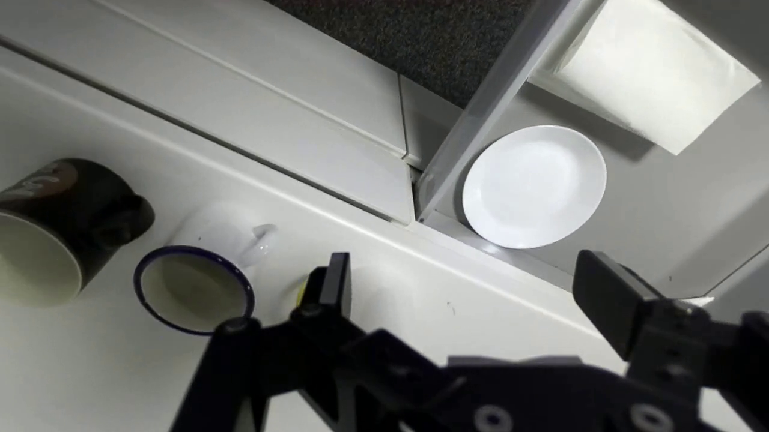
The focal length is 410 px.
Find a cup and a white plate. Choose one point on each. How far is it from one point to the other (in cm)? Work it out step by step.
Cup: at (190, 279), depth ≈ 37.9 cm
White plate: at (535, 183), depth ≈ 56.8 cm
Difference across the image ≈ 40.4 cm
Depth difference = 56.8 − 37.9 = 18.9 cm
Total distance = √(difference across the image² + depth difference²) = √(40.4² + 18.9²) = 44.6 cm
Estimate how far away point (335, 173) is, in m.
0.45
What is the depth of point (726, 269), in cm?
64.8
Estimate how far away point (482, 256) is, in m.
0.47
